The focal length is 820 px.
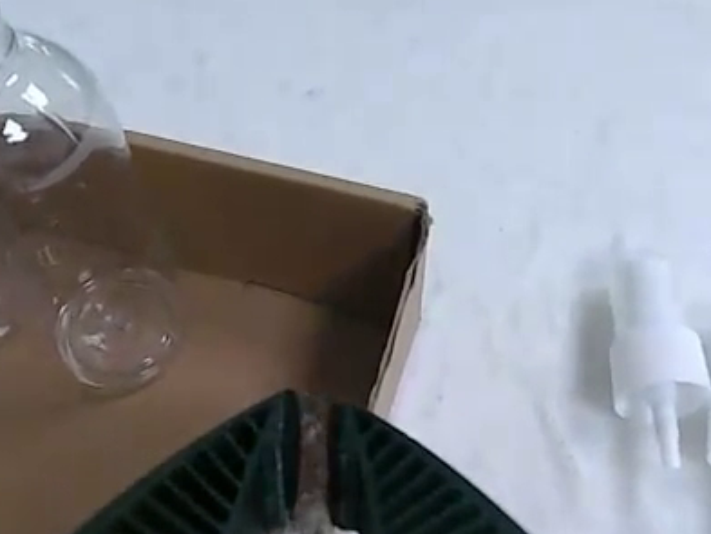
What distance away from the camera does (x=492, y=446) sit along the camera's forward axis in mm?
212

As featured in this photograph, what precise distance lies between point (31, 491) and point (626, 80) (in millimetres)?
222

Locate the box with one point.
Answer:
[404, 270]

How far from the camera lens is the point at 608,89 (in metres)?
0.28

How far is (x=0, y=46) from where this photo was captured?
0.14 metres

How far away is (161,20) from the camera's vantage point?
0.31m

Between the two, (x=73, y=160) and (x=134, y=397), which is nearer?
(x=73, y=160)

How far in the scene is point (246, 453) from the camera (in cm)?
12.3

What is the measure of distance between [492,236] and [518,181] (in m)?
0.02

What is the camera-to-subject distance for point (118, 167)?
0.590 ft

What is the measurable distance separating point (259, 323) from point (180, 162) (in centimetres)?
5.5

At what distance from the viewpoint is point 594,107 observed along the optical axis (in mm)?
275

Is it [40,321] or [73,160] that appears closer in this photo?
[73,160]

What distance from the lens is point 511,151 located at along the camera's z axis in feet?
0.87

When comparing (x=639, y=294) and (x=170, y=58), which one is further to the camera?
(x=170, y=58)

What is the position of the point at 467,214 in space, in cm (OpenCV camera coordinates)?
(3.4, -1.6, 25.4)

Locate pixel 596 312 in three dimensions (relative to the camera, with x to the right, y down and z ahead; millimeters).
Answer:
(67, 13, 232)

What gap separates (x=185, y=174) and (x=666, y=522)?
144mm
